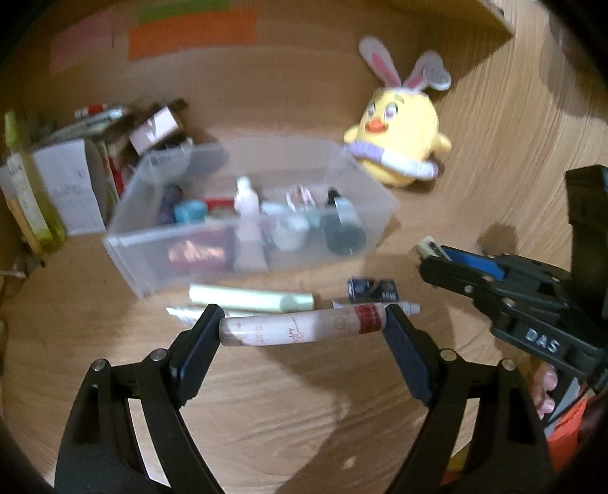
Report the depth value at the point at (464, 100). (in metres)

The camera is 0.263 metres from the point at (464, 100).

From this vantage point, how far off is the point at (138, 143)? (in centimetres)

Close to 24.3 centimetres.

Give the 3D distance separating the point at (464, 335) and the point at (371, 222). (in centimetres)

My estimate is 16.0 centimetres.

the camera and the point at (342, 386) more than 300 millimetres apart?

No

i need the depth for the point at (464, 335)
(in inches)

I'd estimate 7.6 inches.

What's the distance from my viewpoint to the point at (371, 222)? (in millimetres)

Depth: 217 millimetres.

